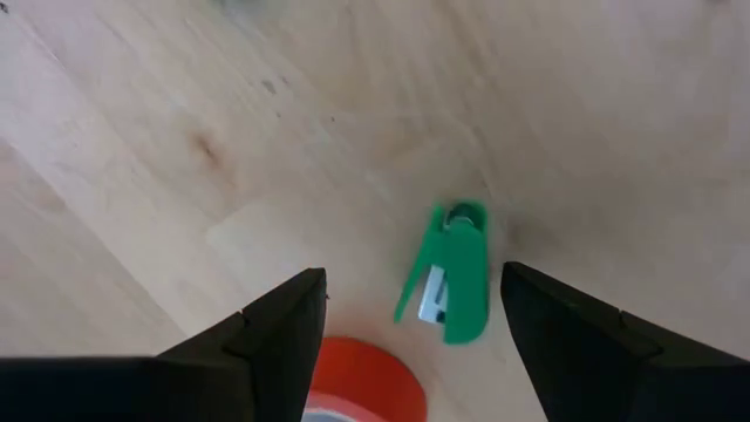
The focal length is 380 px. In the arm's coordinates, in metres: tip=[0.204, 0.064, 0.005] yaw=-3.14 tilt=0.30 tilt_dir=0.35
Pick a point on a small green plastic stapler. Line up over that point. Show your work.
Small green plastic stapler: pixel (456, 276)
Going straight down, the gripper lands at: (419, 256)
Gap right in the picture ≈ 0.012 m
Gap up in the picture ≈ 0.003 m
Picture right, in the arm's axes = (cos(yaw), sin(yaw)) = (cos(-3.14), sin(-3.14)) = (-1.000, -0.002)
Picture up, in the arm's axes = (-sin(yaw), cos(yaw)) = (0.002, -1.000)
Move = gap right × picture right + gap up × picture up = 0.012 × (-1.000, -0.002) + 0.003 × (0.002, -1.000) = (-0.012, -0.003) m
Target = tip + move = (0.204, 0.064) + (-0.012, -0.003) = (0.192, 0.061) m
Length of the move = √((-0.012)² + (-0.003)²) = 0.012 m
Lined up before moving (within 0.02 m)? 0.012 < 0.02, so yes
